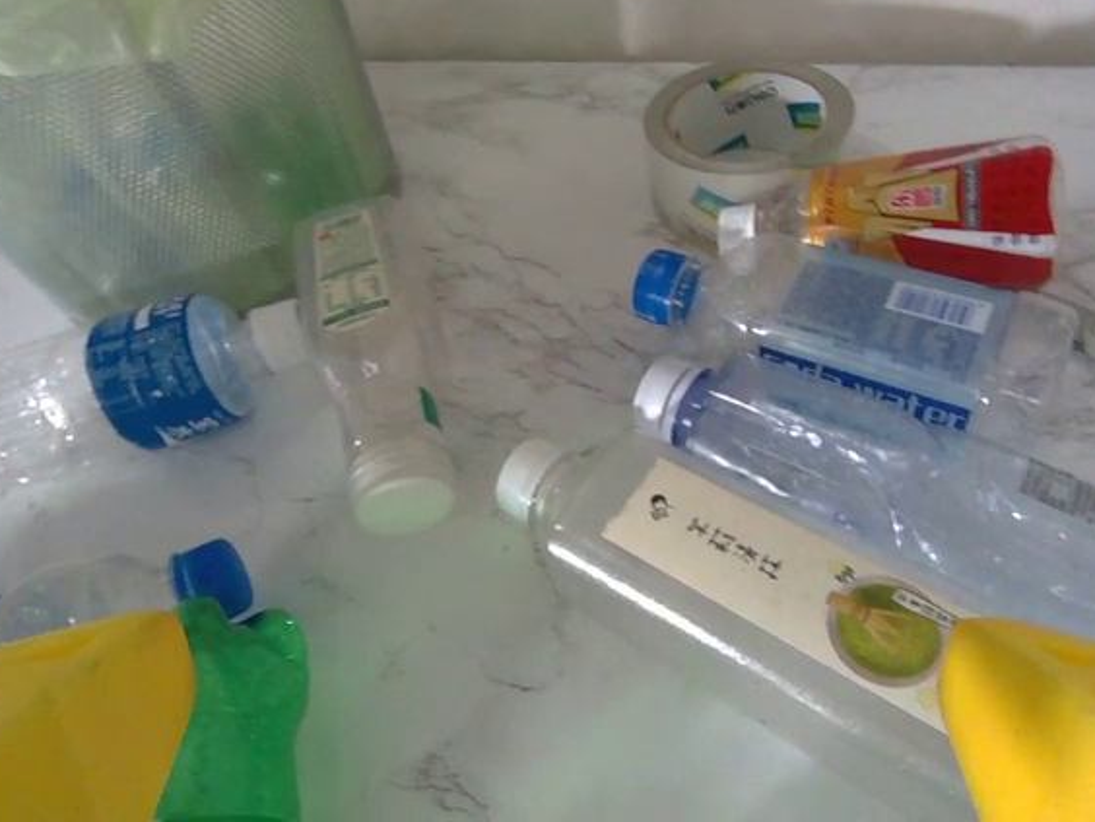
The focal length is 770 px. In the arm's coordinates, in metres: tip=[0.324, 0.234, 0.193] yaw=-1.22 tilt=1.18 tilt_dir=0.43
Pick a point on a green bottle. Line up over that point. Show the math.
Green bottle: at (232, 706)
Going straight down, the gripper lands: below the image
Error right in the image ~ -0.127 m
Error up in the image ~ 0.042 m
Image right, in the arm's axes = (cos(yaw), sin(yaw)) = (cos(-1.22), sin(-1.22)) = (0.344, -0.939)
Image up, in the arm's axes = (-sin(yaw), cos(yaw)) = (0.939, 0.344)
Move = error right * image right + error up * image up = -0.127 * (0.344, -0.939) + 0.042 * (0.939, 0.344) = (-0.004, 0.134) m
Target = tip + move = (0.324, 0.234) + (-0.004, 0.134) = (0.320, 0.368) m
Distance to move = sqrt((-0.004)**2 + 0.134**2) = 0.134 m
Lined up before moving (within 0.02 m)? 0.134 >= 0.02, so no
